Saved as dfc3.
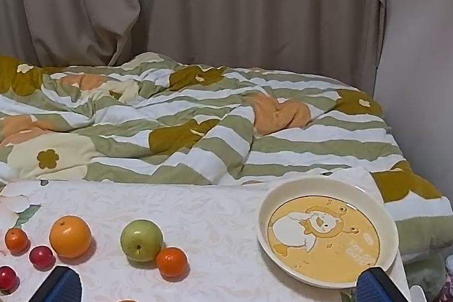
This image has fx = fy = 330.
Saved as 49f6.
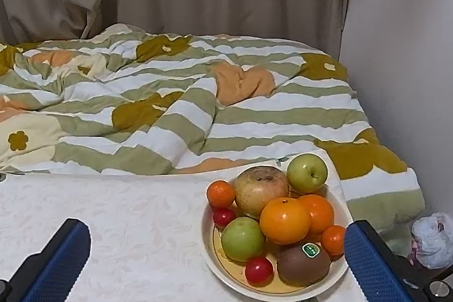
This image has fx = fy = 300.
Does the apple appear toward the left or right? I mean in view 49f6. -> right
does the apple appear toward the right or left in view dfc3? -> left
